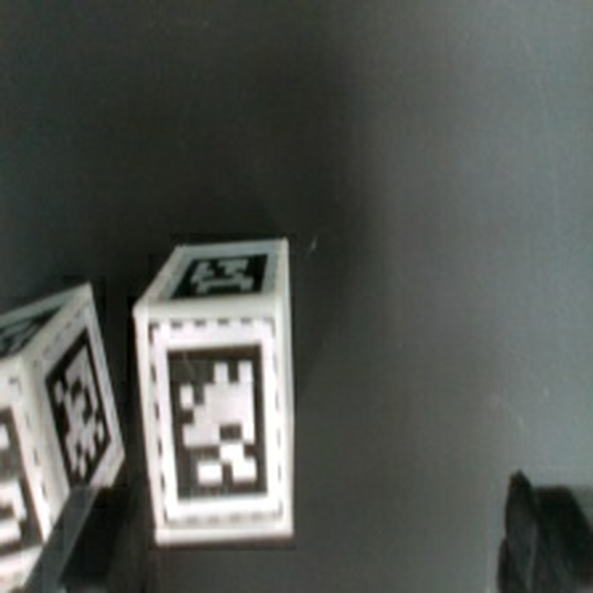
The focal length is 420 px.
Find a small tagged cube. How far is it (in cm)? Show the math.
Location: (213, 329)
Edges: (144, 395), (289, 390)
Apparent size = √((289 - 144)² + (395 - 390)²) = 145 px
Actual size ≈ 3.0 cm
Depth = focal length × actual size / apparent size = 420 × 3.0 / 145 = 8.7 cm
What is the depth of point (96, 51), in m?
0.105
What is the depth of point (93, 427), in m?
0.110
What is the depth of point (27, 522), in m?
0.092
